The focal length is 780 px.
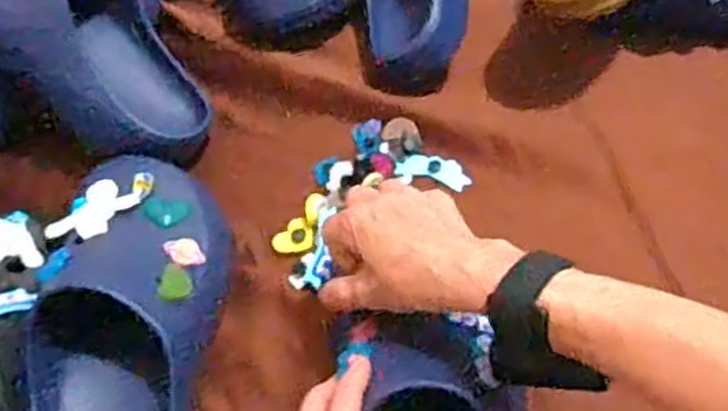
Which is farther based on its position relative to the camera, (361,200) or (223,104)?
(223,104)

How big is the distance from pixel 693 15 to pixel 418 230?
361 millimetres

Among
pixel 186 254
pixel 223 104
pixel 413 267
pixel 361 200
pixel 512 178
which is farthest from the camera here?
pixel 223 104

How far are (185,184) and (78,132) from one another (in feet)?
0.315

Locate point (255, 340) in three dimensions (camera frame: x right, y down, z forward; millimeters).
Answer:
(-74, 95, 584)

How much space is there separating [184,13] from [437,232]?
434 millimetres

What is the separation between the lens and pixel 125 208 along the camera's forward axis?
59.8 cm

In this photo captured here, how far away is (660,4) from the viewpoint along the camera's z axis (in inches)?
25.37

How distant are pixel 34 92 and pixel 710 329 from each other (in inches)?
20.89

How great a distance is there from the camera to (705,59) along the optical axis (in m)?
0.651

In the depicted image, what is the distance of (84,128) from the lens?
63.9 cm

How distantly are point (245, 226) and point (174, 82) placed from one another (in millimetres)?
136

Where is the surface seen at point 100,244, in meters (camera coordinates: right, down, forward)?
(-0.175, 0.025, 0.567)

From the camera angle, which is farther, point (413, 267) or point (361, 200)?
point (361, 200)

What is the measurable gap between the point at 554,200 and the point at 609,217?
4.7 cm

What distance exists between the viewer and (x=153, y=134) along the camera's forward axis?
636mm

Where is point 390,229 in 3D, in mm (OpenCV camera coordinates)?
(17, 14, 465)

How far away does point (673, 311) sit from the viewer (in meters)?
0.367

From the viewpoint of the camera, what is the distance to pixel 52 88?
64.0cm

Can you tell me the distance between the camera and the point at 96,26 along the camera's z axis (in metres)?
0.634

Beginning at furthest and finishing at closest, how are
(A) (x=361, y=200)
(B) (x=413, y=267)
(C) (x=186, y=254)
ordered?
(C) (x=186, y=254) → (A) (x=361, y=200) → (B) (x=413, y=267)

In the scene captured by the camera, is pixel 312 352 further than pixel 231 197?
No

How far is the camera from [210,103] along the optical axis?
673 millimetres
